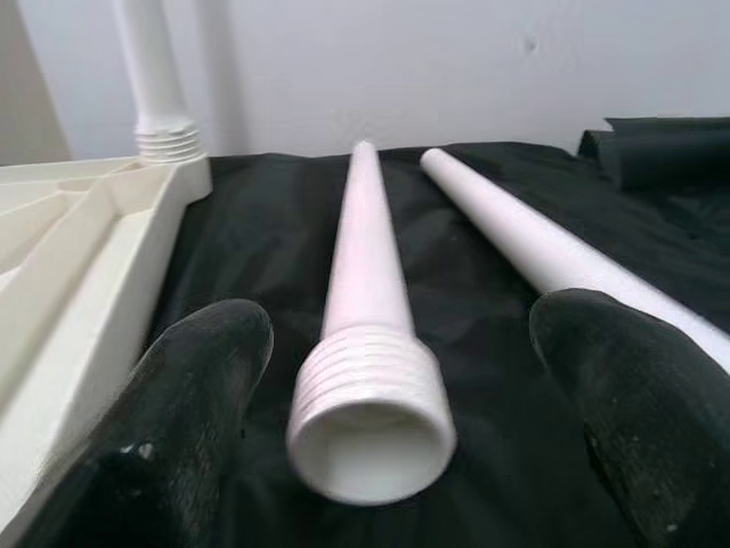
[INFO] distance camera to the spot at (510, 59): 0.44m
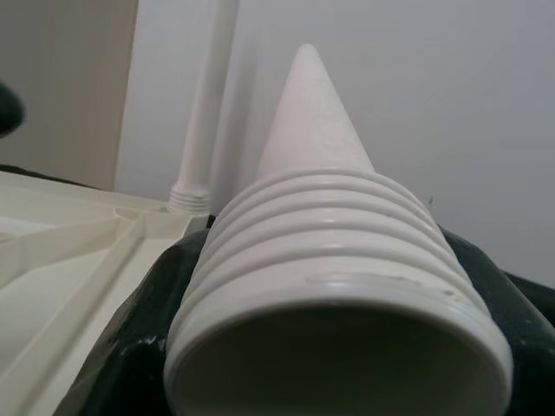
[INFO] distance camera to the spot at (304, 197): 0.06m
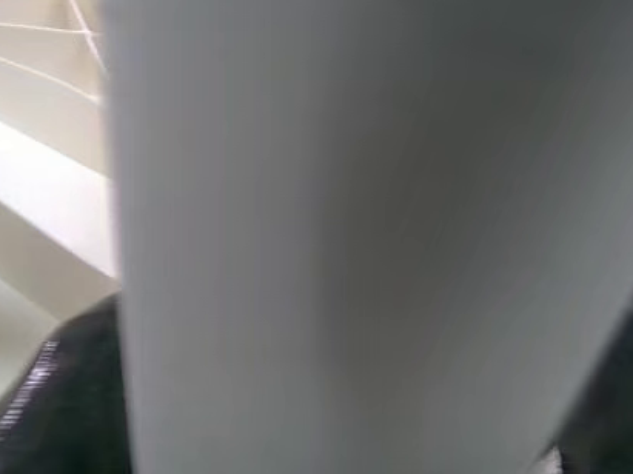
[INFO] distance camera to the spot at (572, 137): 0.04m
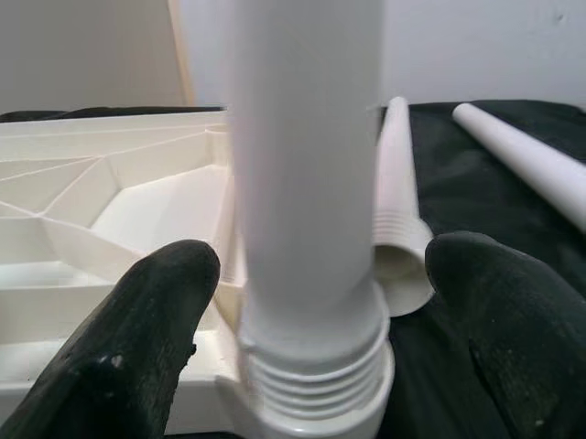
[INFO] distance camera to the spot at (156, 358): 0.06m
